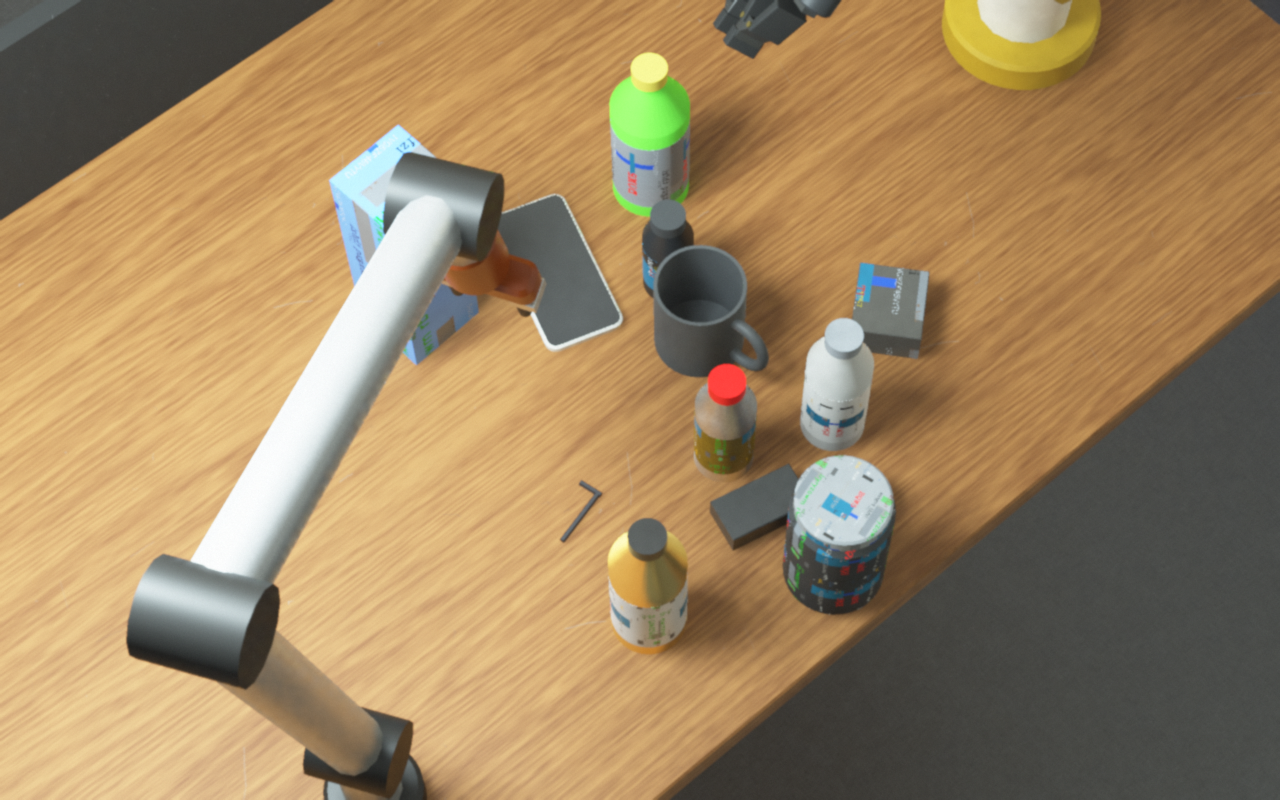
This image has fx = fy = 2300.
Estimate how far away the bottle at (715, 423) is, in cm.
181.0
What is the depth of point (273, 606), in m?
1.243
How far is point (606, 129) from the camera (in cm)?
207.1
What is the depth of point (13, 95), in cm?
192.6
